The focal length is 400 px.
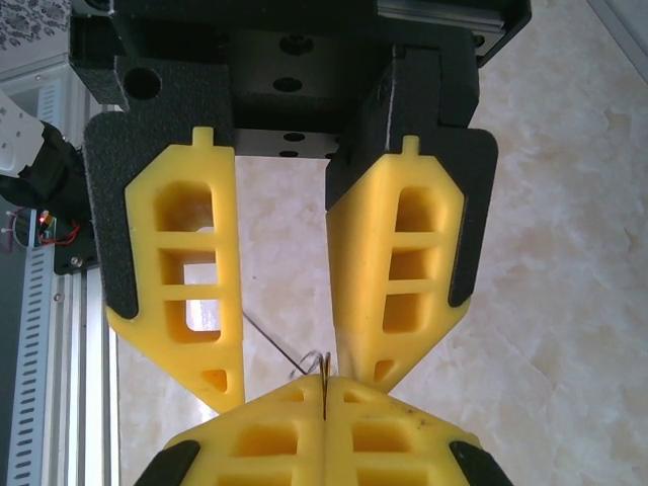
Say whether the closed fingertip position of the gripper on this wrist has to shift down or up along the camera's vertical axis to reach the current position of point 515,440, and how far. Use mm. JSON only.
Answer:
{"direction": "down", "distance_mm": 148}

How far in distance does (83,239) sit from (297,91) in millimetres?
525

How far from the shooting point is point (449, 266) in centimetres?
8.8

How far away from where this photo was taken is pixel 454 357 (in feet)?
1.34

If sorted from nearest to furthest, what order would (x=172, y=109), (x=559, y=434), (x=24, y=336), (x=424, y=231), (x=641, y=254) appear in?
1. (x=172, y=109)
2. (x=424, y=231)
3. (x=559, y=434)
4. (x=641, y=254)
5. (x=24, y=336)

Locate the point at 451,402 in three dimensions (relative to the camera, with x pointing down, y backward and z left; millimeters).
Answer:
(154, -393, -126)

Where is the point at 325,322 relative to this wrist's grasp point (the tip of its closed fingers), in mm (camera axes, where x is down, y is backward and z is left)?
(48, -348, -1)

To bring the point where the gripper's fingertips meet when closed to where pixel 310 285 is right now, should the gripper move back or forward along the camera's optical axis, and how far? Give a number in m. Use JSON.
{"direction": "forward", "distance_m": 0.366}

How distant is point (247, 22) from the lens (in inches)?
2.79

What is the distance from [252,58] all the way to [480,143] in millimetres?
50

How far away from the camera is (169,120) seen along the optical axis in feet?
0.23

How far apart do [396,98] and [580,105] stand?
0.54 meters

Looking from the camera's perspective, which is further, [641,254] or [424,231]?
[641,254]

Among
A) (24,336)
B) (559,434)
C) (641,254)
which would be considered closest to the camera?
(559,434)

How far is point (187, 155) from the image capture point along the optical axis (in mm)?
72

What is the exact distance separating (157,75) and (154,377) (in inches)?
17.57

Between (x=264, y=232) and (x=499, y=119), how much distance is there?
0.33m

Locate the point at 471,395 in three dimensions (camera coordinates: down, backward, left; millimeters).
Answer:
(147, -393, -146)

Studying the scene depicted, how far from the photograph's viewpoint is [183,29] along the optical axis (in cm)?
7.1

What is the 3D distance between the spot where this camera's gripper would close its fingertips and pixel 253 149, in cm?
7.9

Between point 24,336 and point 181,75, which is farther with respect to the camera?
point 24,336

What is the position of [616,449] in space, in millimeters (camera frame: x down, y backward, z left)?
(184, -359, -266)

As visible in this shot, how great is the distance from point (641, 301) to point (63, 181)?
0.66 m

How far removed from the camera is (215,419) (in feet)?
0.23

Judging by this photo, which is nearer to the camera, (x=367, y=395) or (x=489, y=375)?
(x=367, y=395)

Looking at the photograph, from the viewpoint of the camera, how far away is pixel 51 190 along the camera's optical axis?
45.2 cm

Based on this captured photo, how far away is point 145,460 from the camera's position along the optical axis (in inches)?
16.35
